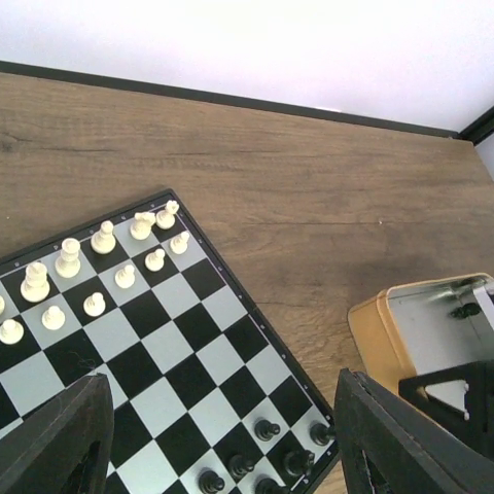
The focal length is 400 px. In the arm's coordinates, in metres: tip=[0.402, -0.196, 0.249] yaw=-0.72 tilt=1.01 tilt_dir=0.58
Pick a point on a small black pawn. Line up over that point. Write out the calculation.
Small black pawn: at (267, 431)
Spot straight below the gripper: (100, 453)
Offset right in the picture ≈ 0.121 m
Offset up in the picture ≈ 0.017 m
Picture right, in the arm's axes = (cos(yaw), sin(yaw)) = (cos(-0.72), sin(-0.72)) = (0.752, -0.659)
Picture up, in the arm's axes = (-sin(yaw), cos(yaw)) = (0.659, 0.752)
Move = offset right × picture right + offset up × picture up = 0.121 × (0.752, -0.659) + 0.017 × (0.659, 0.752) = (0.102, -0.067) m
Target = tip + move = (0.402, -0.196) + (0.102, -0.067) = (0.504, -0.263) m
Length of the move = √(0.102² + (-0.067)²) = 0.122 m
Lined up before moving (within 0.02 m)? 0.122 ≥ 0.02, so no
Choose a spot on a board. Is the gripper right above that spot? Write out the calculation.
Board: at (199, 367)
Spot straight below the gripper: (100, 453)
Offset right in the picture ≈ 0.069 m
Offset up in the picture ≈ 0.063 m
Picture right, in the arm's axes = (cos(yaw), sin(yaw)) = (cos(-0.72), sin(-0.72)) = (0.752, -0.659)
Picture up, in the arm's axes = (-sin(yaw), cos(yaw)) = (0.659, 0.752)
Move = offset right × picture right + offset up × picture up = 0.069 × (0.752, -0.659) + 0.063 × (0.659, 0.752) = (0.093, 0.002) m
Target = tip + move = (0.402, -0.196) + (0.093, 0.002) = (0.495, -0.194) m
Length of the move = √(0.093² + 0.002²) = 0.093 m
Lined up (within 0.02 m)? 0.093 ≥ 0.02, so no
